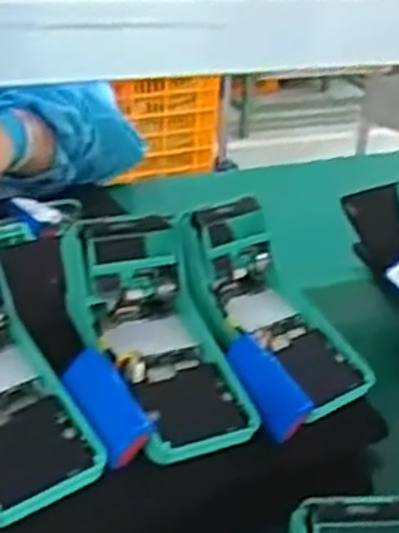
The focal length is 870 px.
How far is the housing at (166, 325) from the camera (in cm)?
56.6
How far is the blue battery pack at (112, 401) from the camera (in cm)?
51.5
